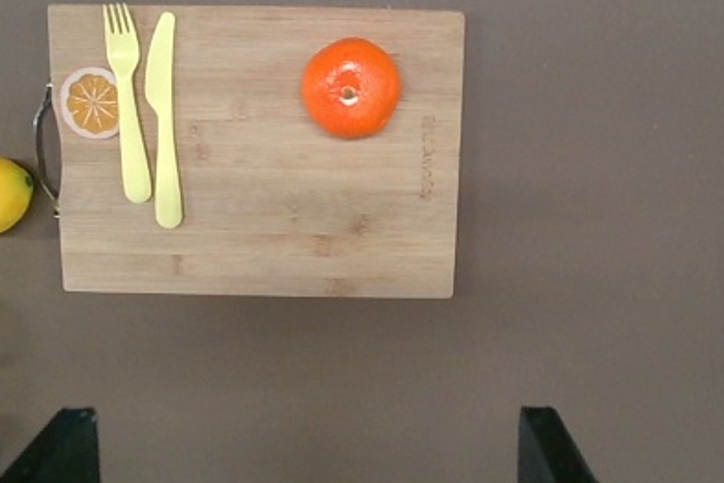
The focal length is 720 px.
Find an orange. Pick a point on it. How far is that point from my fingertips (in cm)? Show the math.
Where the fingertips would meet: pixel (311, 423), depth ≈ 16.4 cm
Orange: pixel (352, 85), depth ≈ 51.6 cm
Ahead = object depth − fingertip depth = 51.6 − 16.4 = 35.2 cm
Right of the fingertips ≈ 0.8 cm
Down from the fingertips ≈ -11.1 cm
Straight-line distance = √(ahead² + right² + down²) = √(35.2² + 0.8² + (-11.1)²) = 36.9 cm
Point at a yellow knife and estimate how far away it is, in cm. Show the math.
Position in the image: (159, 63)
Edge pixels: (159, 19), (165, 227)
Apparent span = √((165 − 159)² + (227 − 19)²) = 208 px
Actual span ≈ 16.8 cm
Distance = focal length × actual span / apparent span = 720 × 16.8 / 208 = 58.2 cm
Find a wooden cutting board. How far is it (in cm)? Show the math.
Position in the image: (299, 211)
Edge pixels: (60, 146), (456, 155)
Apparent span = √((456 − 60)² + (155 − 146)²) = 396 px
Actual span ≈ 32.1 cm
Distance = focal length × actual span / apparent span = 720 × 32.1 / 396 = 58.4 cm
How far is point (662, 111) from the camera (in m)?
0.59
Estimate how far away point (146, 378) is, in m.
0.62
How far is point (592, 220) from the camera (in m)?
0.60
